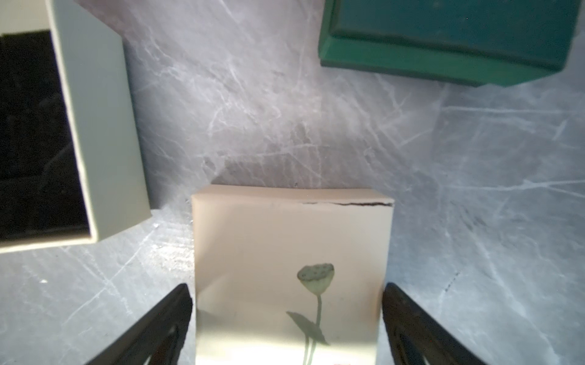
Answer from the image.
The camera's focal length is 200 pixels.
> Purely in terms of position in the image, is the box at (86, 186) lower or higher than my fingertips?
higher
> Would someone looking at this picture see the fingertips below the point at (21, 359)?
no
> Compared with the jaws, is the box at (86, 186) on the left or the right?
left
